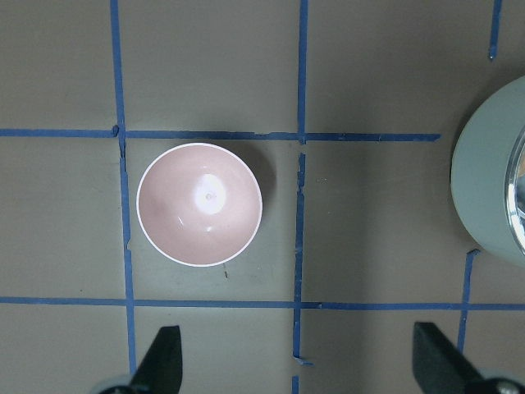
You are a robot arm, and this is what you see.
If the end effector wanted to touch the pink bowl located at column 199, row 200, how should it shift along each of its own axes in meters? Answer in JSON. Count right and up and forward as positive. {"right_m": -0.103, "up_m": 0.014, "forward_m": 0.355}
